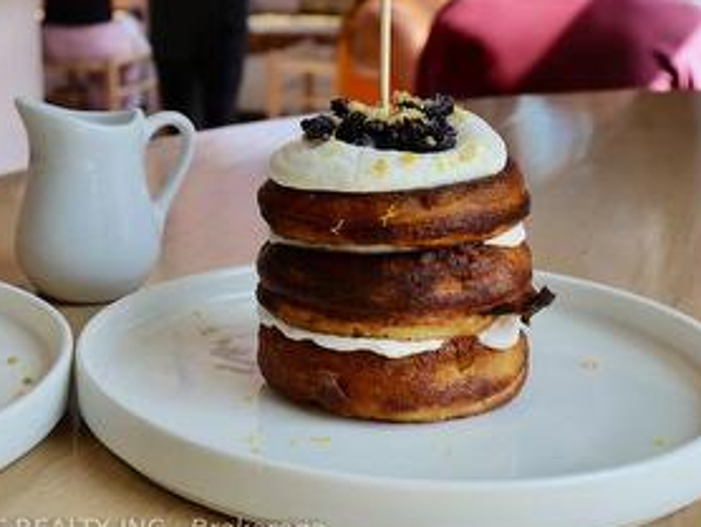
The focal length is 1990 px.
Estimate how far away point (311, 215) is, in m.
0.715
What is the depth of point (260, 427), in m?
0.711
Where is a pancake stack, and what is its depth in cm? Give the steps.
Position in the image: (397, 266)
Edge pixels: (397, 97), (402, 422)
Apparent size = sqrt((402 - 397)**2 + (422 - 97)**2) = 325 px
True size ~ 11.6 cm
Distance from the camera = focal length * true size / apparent size = 1990 * 11.6 / 325 = 71.0 cm
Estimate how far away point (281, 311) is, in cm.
72.8
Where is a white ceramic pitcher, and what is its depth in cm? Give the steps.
Position in the image: (94, 200)
Edge pixels: (76, 301), (109, 114)
Apparent size = sqrt((109 - 76)**2 + (301 - 114)**2) = 190 px
True size ~ 8.4 cm
Distance from the camera = focal length * true size / apparent size = 1990 * 8.4 / 190 = 88.0 cm
